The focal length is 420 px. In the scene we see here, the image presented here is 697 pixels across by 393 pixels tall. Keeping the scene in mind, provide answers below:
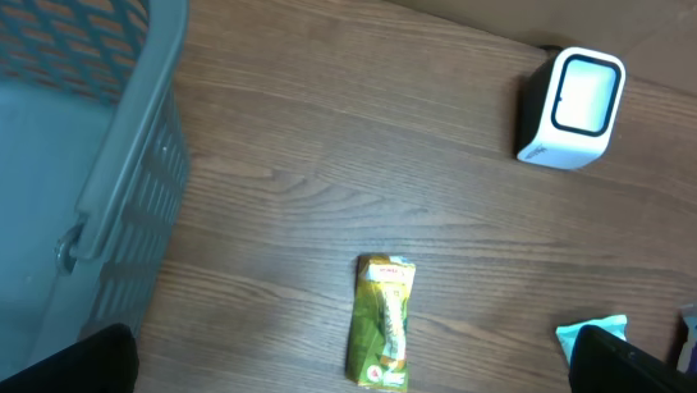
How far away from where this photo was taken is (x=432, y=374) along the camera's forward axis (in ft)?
1.514

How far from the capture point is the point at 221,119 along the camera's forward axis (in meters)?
0.474

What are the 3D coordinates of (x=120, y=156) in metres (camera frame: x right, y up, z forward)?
(-0.099, 0.017, 0.180)

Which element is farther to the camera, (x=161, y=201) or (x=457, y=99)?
(x=457, y=99)

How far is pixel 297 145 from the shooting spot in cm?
48.3

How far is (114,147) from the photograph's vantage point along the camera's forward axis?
7.09 inches

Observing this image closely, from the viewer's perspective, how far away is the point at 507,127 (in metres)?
0.531

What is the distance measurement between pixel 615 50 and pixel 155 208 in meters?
0.573

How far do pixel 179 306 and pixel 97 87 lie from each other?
0.760 ft

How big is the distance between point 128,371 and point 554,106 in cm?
48.9

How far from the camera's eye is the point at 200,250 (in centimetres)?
44.5

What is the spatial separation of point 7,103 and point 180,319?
0.284m

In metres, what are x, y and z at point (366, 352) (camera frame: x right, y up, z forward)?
(0.018, -0.159, 0.421)

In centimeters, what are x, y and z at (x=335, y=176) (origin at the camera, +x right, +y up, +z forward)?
(-1.5, 2.4, 48.4)

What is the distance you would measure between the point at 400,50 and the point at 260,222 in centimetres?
27.6

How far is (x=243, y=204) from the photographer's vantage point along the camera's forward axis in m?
0.461

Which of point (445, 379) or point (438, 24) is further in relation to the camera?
point (438, 24)

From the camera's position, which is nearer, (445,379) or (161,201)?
(161,201)

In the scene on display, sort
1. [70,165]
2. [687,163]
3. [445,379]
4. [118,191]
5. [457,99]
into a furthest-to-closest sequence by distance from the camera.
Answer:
[687,163] > [457,99] > [445,379] > [70,165] > [118,191]

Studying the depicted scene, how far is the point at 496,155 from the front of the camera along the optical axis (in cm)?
52.2

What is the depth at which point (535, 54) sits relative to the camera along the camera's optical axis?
1.827 feet

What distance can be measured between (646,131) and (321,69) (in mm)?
448

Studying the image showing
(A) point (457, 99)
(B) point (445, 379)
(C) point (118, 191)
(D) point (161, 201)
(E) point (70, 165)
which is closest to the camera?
(C) point (118, 191)
